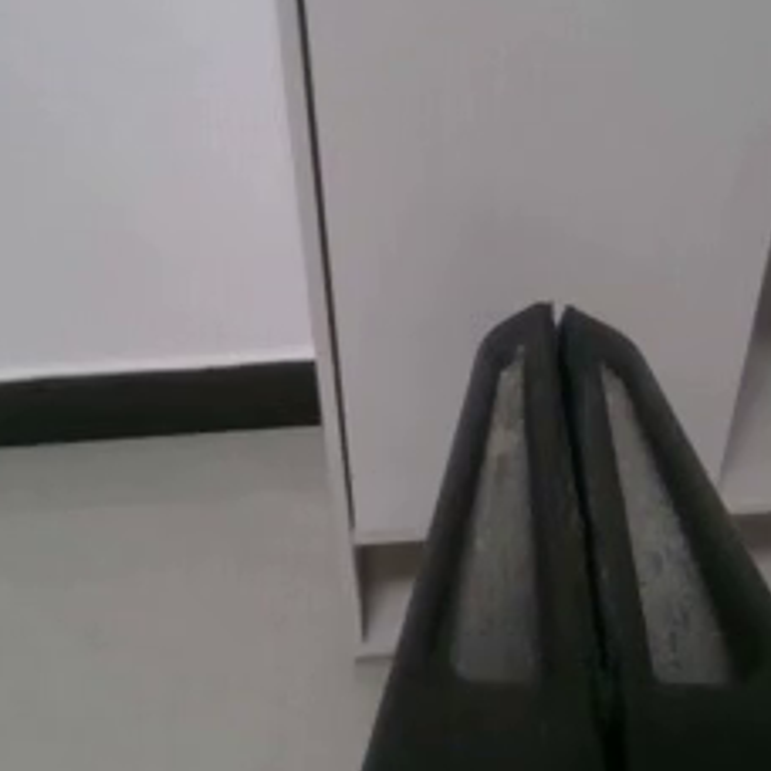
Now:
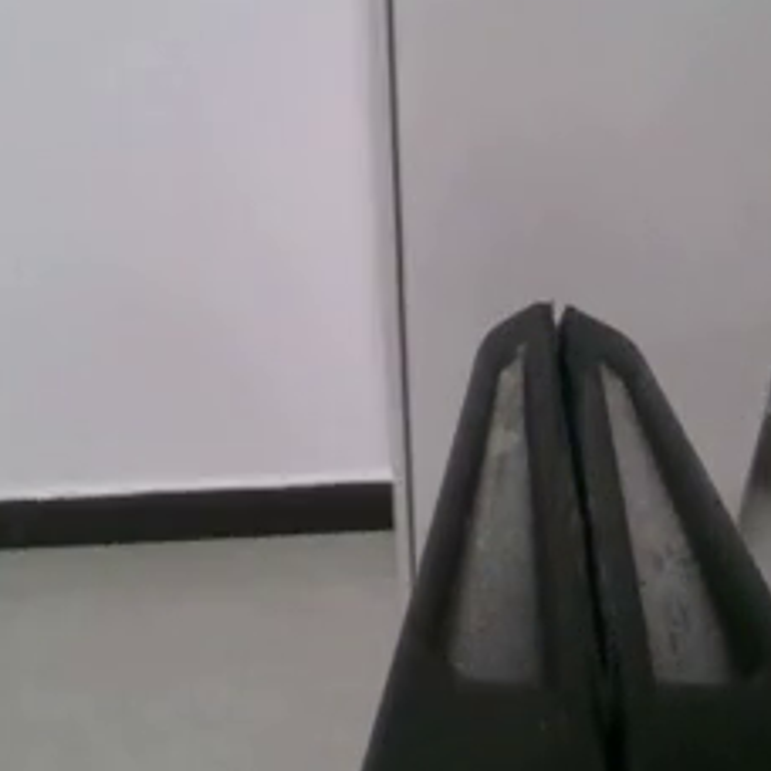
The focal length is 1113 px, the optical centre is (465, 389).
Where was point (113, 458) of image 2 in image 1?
out of view
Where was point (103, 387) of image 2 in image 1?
out of view
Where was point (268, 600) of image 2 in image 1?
[181, 506]
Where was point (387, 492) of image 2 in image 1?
[310, 372]
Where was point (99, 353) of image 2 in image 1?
out of view
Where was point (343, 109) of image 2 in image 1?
out of view
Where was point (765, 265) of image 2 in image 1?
out of view
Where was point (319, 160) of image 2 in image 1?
out of view
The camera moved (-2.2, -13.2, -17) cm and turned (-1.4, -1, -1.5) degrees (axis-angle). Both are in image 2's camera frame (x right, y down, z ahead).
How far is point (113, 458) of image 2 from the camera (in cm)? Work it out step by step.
Match in image 1: out of view, so can't triangulate
Estimated depth ≈ 100.2 cm
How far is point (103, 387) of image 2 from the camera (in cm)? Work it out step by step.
Match in image 1: out of view, so can't triangulate
Estimated depth ≈ 94.6 cm
